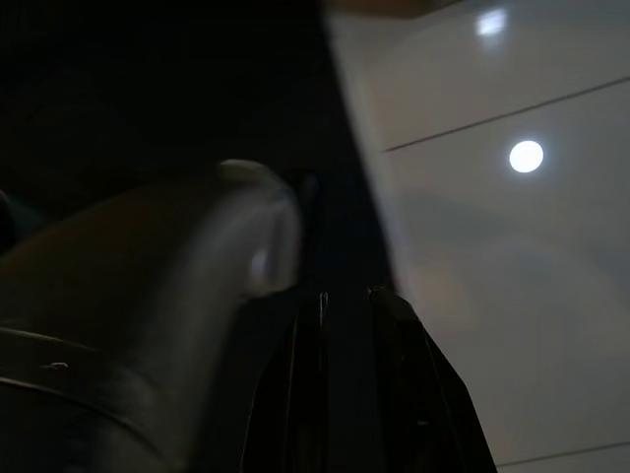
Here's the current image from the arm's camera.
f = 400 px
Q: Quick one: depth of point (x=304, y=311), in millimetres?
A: Around 93 millimetres.
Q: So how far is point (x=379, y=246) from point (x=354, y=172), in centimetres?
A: Estimated: 11.5 centimetres.
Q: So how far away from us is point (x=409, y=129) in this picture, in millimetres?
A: Depth: 575 millimetres.
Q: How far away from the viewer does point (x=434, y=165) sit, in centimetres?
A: Somewhere near 57.8 centimetres.
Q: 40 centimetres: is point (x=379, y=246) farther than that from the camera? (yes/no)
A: Yes
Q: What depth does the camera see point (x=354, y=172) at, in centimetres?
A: Somewhere near 58.7 centimetres.
